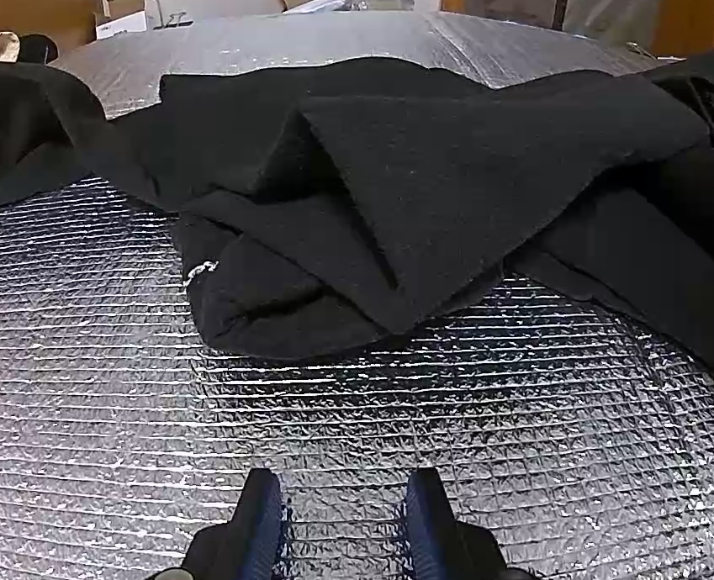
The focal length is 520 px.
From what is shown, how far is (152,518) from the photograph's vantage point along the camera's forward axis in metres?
0.116

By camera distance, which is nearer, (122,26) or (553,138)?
(553,138)

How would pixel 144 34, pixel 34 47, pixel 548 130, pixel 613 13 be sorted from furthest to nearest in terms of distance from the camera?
1. pixel 613 13
2. pixel 34 47
3. pixel 144 34
4. pixel 548 130

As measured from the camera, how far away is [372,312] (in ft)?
0.434

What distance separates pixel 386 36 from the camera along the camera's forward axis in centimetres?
44.5

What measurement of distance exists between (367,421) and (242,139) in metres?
0.141

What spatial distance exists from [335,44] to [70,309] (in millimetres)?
339

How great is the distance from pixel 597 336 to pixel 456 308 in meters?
0.053

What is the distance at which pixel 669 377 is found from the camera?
15.8cm

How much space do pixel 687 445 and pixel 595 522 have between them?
4.8 centimetres

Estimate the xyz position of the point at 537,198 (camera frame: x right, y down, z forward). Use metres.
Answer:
(0.049, -0.026, 0.134)

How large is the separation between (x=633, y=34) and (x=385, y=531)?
1.942m

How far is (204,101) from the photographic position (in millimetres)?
236

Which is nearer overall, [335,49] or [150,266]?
[150,266]

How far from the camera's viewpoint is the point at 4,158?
0.232m

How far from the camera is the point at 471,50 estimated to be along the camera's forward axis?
42.6cm

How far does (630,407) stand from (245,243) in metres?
0.131

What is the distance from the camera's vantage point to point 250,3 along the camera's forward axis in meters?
1.247

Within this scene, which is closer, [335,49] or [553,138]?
[553,138]

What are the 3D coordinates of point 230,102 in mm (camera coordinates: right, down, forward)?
(-60, -92, 234)

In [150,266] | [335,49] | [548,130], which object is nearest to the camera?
[548,130]

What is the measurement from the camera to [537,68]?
1.314 feet

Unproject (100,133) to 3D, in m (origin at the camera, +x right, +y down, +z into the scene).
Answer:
(-0.116, -0.075, 0.210)
